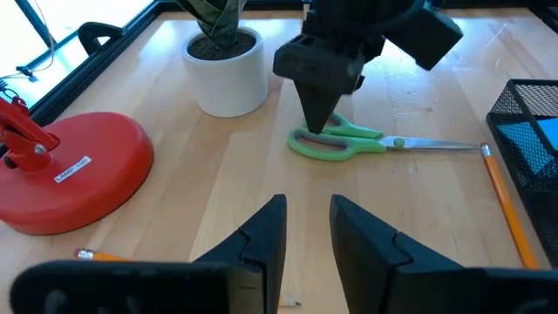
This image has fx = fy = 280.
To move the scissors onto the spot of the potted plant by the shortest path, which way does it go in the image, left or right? left
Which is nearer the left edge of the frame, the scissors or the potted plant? the potted plant
